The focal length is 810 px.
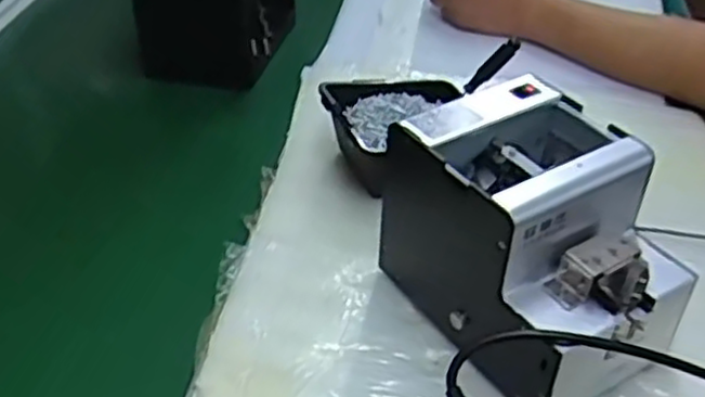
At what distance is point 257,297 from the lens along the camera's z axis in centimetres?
60.6

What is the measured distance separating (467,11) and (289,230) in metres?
0.429

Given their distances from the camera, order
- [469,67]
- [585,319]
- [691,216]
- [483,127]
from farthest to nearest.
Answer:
[469,67] > [691,216] > [483,127] > [585,319]

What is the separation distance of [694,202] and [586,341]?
27.5cm

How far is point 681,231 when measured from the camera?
666 millimetres

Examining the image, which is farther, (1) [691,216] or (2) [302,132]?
(2) [302,132]

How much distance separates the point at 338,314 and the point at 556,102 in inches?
8.64

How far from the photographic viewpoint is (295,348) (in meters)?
0.573

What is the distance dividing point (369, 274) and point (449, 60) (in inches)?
13.88

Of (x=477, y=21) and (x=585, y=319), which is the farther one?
(x=477, y=21)

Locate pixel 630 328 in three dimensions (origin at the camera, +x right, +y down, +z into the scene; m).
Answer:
(0.173, 0.081, 0.504)

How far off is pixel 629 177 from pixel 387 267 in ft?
0.643

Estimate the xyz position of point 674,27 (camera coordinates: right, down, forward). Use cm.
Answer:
(32.5, -17.2, 83.0)

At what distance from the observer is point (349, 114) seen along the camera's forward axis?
717 millimetres

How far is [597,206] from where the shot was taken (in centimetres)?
51.0

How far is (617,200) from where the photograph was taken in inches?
20.53

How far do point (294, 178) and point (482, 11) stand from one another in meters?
0.375

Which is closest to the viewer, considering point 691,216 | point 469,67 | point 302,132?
point 691,216

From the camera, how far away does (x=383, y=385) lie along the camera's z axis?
550 millimetres

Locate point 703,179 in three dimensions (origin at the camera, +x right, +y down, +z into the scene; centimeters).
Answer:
(31.5, -1.7, 73.4)

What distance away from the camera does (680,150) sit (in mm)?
770

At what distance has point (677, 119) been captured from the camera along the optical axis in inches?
32.16

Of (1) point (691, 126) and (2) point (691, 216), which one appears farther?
(1) point (691, 126)
